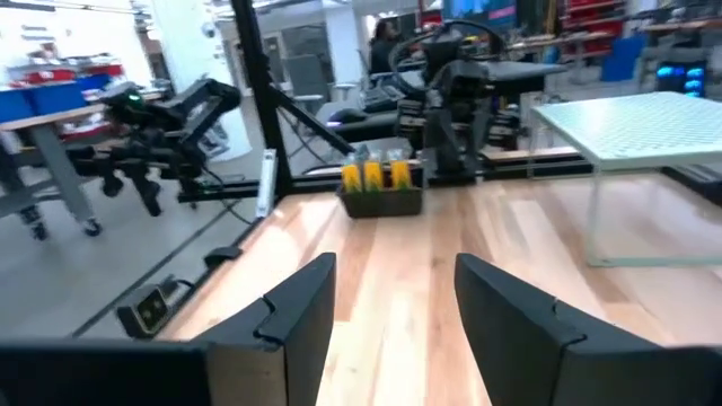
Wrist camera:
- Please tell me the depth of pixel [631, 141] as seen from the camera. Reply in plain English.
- Seen from the camera, pixel [631, 141] lies at a depth of 41.2 cm.
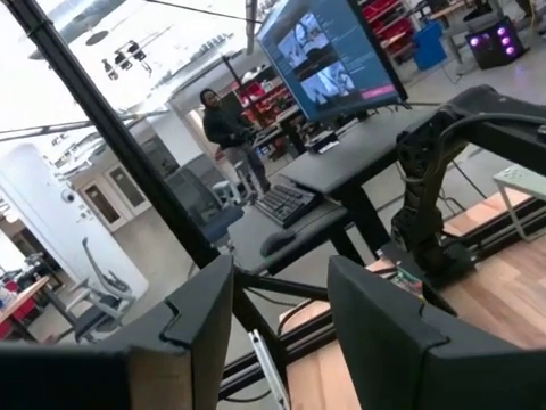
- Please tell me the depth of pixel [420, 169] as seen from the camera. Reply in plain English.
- Seen from the camera, pixel [420, 169] lies at a depth of 48.8 cm.
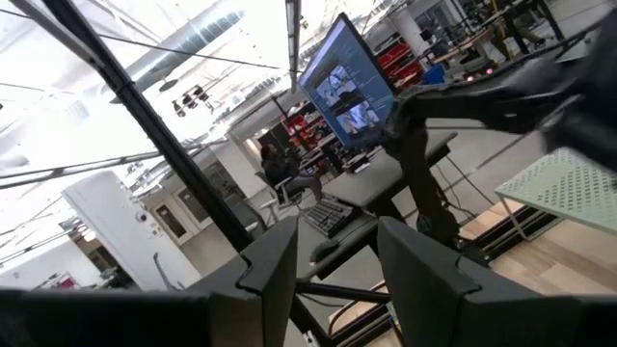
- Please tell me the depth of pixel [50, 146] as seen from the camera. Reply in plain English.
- Seen from the camera, pixel [50, 146] lies at a depth of 332.3 cm.
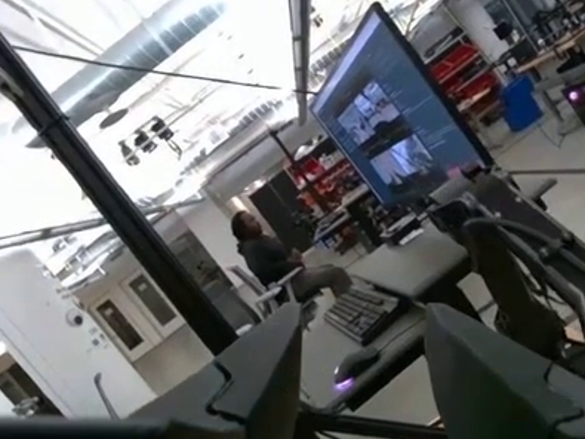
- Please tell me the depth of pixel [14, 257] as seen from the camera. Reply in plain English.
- Seen from the camera, pixel [14, 257] lies at a depth of 378.9 cm.
